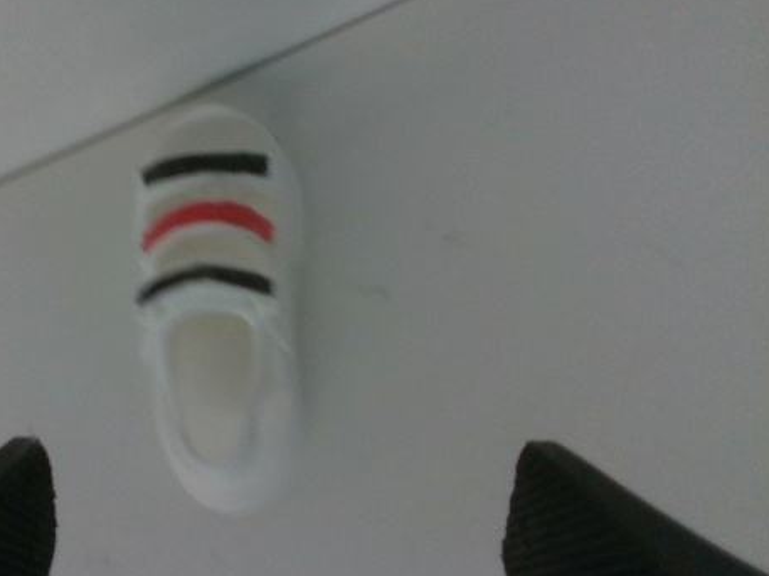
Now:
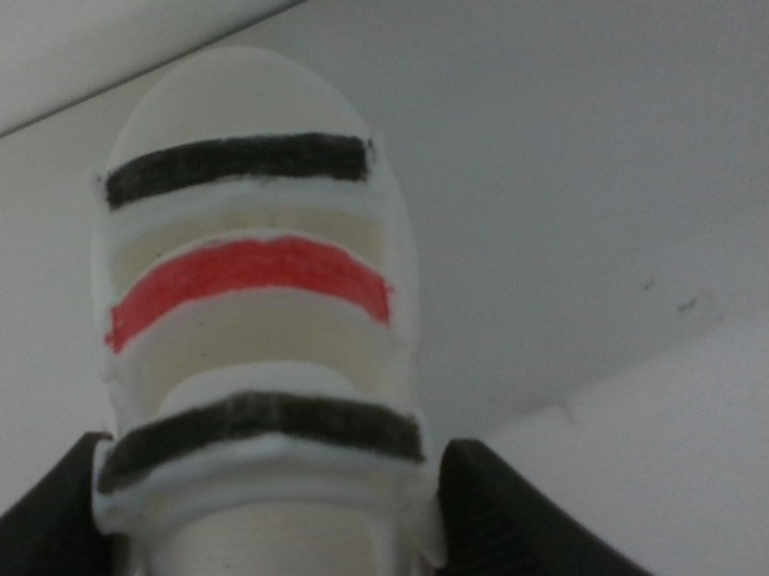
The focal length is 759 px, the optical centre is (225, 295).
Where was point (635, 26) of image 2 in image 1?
[439, 106]
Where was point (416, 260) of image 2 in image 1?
[319, 228]
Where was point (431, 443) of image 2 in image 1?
[323, 321]
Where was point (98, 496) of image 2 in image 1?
on the gripper
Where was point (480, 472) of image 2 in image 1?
on the gripper
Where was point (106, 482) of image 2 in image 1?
on the gripper
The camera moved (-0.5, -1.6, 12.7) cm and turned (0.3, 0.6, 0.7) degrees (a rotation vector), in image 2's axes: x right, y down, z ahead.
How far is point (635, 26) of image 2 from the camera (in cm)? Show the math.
Same point in image 1: (439, 106)
Lens distortion: small
Corrected for the turn = (439, 106) rotated by (-0.3, -0.6, -0.7) degrees = (428, 108)
Parallax in x = 428 - 635 = -207 px
Pixels from centre = 428 - 225 = 203 px
Depth = (focal length × move right - pixels from centre × move ahead) / parallax = (759 × (-0.5) - 203 × 12.7) / (-207) = (-379.5 - 2578.1) / (-207) = -2957.6 / (-207) = 14.3 cm
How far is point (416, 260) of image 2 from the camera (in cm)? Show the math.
Same point in image 1: (319, 228)
Lens distortion: small
Corrected for the turn = (319, 228) rotated by (-0.3, -0.6, -0.7) degrees = (310, 231)
Parallax in x = 310 - 416 = -106 px
Pixels from centre = 310 - 225 = 85 px
Depth = (focal length × move right - pixels from centre × move ahead) / parallax = (759 × (-0.5) - 85 × 12.7) / (-106) = (-379.5 - 1079.5) / (-106) = -1459 / (-106) = 13.8 cm
